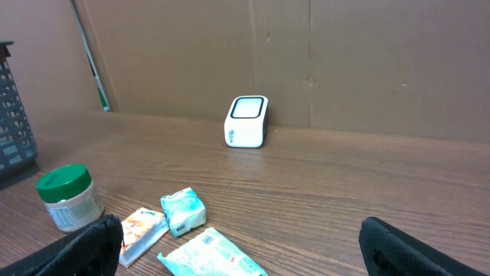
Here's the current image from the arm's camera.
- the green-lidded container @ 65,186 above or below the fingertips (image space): Above
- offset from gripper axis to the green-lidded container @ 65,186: Left by 251mm, down by 136mm
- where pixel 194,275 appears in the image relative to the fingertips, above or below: Below
